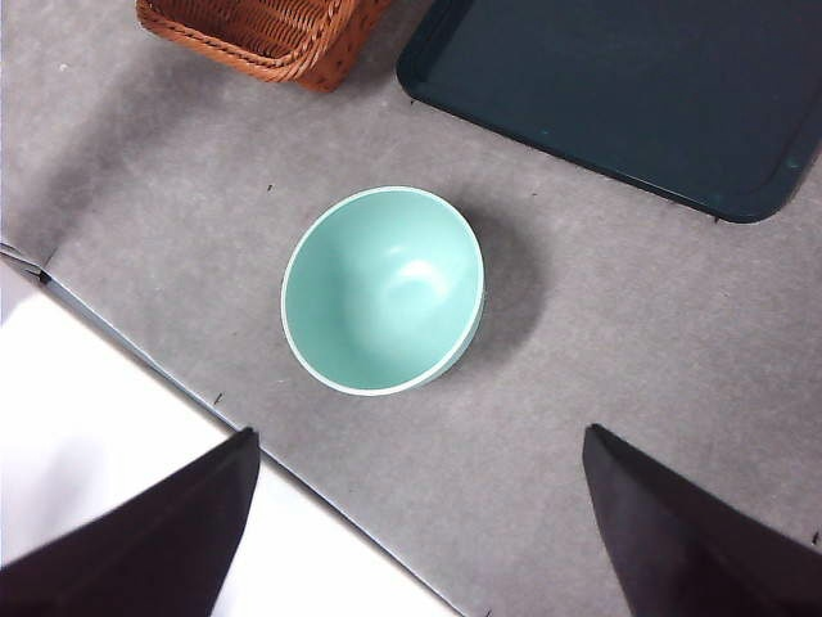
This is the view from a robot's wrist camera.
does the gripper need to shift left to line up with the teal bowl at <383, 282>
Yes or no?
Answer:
yes
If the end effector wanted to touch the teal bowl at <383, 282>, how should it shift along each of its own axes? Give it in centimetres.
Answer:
2.5 centimetres to the left, 4.8 centimetres down, 25.0 centimetres forward
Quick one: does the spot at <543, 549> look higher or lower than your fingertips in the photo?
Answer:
lower
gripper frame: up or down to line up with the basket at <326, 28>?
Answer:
up
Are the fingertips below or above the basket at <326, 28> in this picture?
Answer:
below
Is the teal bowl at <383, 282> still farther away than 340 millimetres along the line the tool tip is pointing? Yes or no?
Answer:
no
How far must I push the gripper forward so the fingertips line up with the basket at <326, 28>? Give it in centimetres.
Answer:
30.8 centimetres
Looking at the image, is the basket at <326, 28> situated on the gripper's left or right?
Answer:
left
